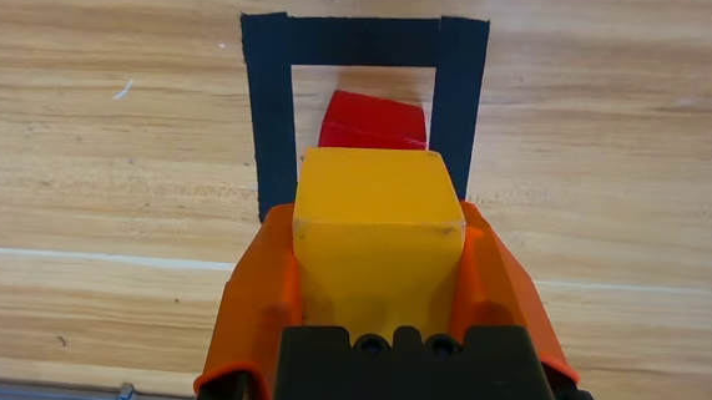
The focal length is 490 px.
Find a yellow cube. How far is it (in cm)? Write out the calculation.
Pixel: (378, 213)
Edge pixels: (294, 244), (461, 244)
Size in the image = 461 - 294 = 167 px
Real size ≈ 4.0 cm
Distance = focal length × real size / size in the image = 490 × 4.0 / 167 = 11.7 cm
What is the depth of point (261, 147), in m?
0.232
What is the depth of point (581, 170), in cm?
22.4
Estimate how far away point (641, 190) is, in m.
0.226
